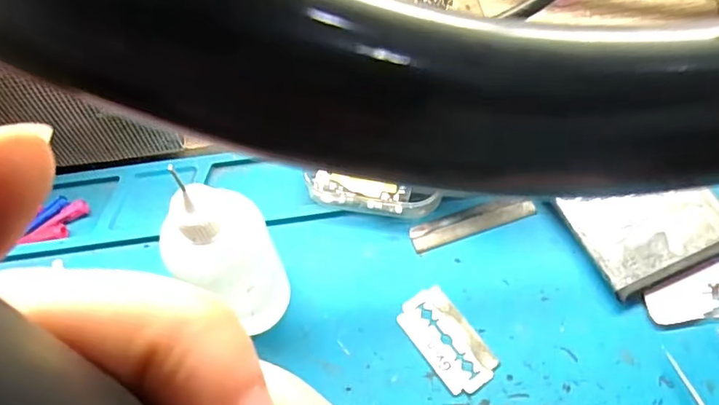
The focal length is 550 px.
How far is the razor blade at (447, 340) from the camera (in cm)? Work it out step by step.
Edge pixels: (411, 297), (482, 387)
Actual size ≈ 4.5 cm
Apparent size = √((482 − 411)² + (387 − 297)²) = 115 px
Depth = focal length × actual size ÷ apparent size = 550 × 4.5 ÷ 115 = 21.5 cm
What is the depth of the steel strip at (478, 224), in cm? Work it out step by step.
Edge pixels: (411, 242), (531, 200)
Actual size ≈ 5.6 cm
Apparent size = √((531 − 411)² + (242 − 200)²) = 127 px
Depth = focal length × actual size ÷ apparent size = 550 × 5.6 ÷ 127 = 24.3 cm
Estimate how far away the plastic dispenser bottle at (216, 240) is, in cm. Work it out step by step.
Edge pixels: (169, 164), (269, 329)
Actual size ≈ 6.7 cm
Apparent size = √((269 − 169)² + (329 − 164)²) = 193 px
Depth = focal length × actual size ÷ apparent size = 550 × 6.7 ÷ 193 = 19.1 cm
